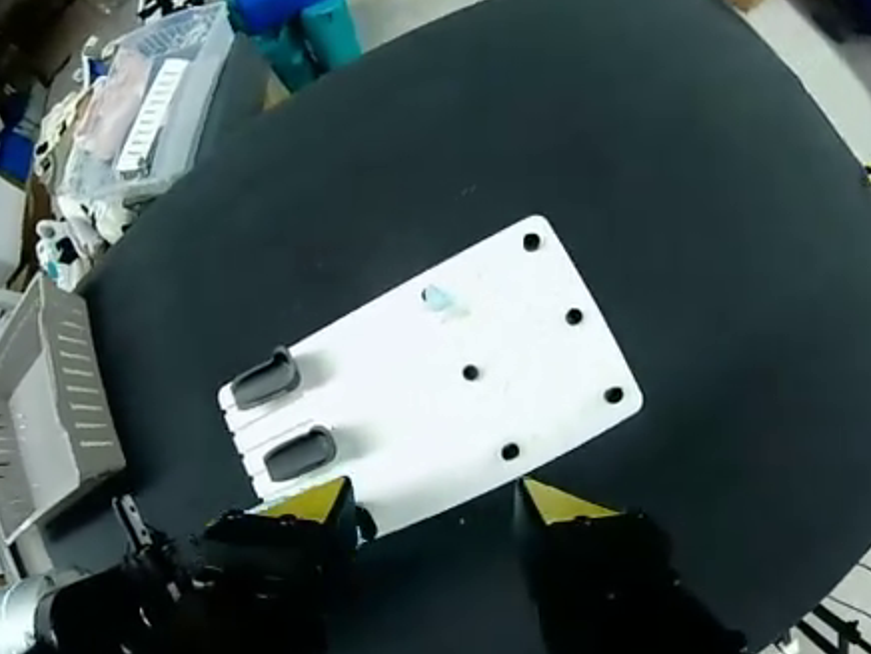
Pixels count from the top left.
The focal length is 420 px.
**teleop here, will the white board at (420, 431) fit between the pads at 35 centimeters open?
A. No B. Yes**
B

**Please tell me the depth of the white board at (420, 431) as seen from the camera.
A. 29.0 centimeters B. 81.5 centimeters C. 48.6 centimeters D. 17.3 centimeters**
A

